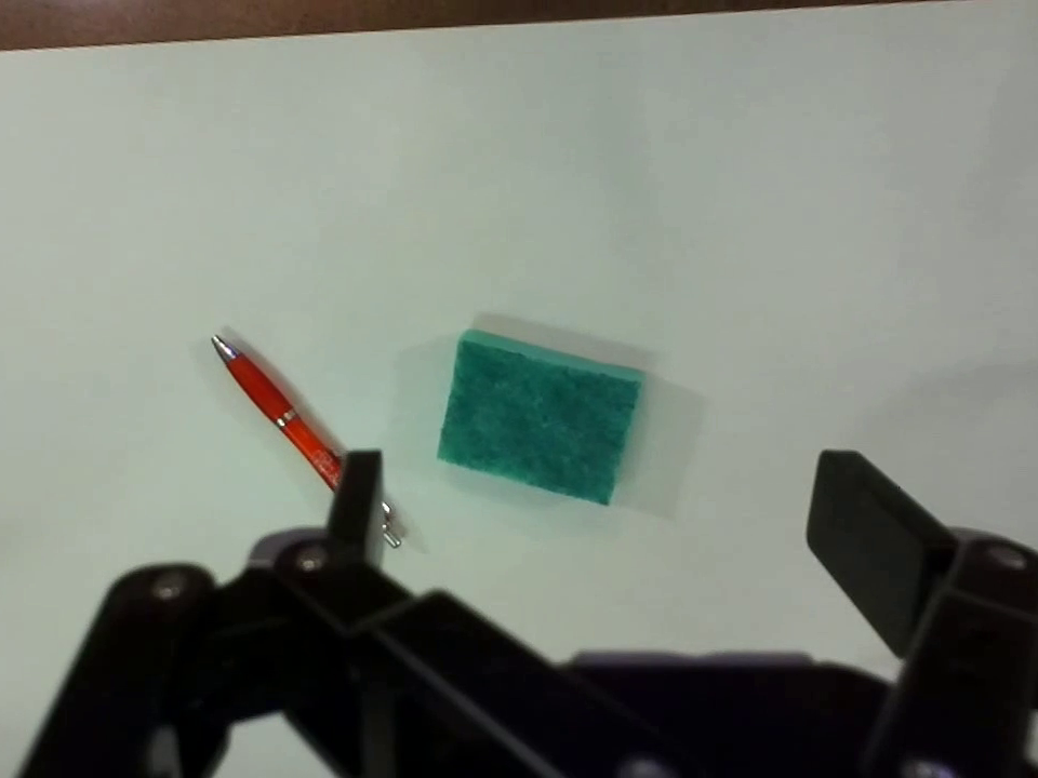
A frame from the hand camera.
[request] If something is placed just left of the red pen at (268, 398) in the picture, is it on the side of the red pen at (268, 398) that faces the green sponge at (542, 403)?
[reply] no
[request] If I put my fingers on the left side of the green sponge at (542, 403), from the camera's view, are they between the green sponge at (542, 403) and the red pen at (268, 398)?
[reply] yes
